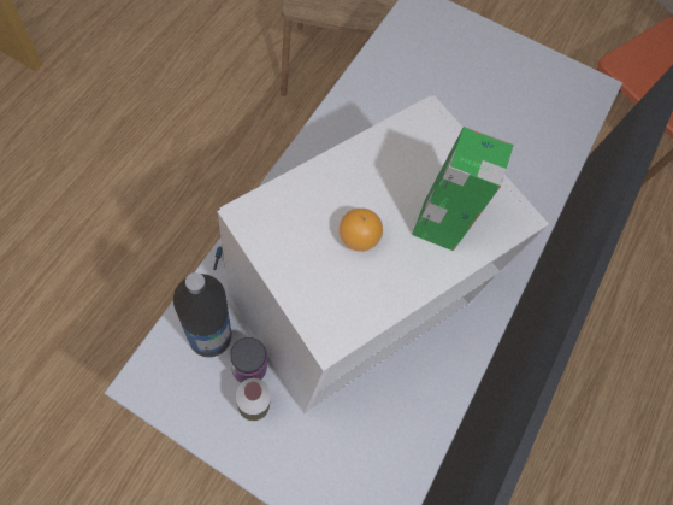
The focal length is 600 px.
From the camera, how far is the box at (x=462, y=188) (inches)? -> 30.2
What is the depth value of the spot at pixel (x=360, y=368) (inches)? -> 47.2
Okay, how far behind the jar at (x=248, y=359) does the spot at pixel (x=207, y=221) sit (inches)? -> 46.0
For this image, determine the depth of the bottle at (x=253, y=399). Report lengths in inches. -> 39.8
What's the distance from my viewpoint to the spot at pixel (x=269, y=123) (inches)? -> 96.8
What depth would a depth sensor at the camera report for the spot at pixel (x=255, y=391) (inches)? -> 40.0
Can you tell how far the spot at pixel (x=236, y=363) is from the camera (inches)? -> 42.4
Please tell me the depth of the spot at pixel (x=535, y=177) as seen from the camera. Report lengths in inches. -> 56.8
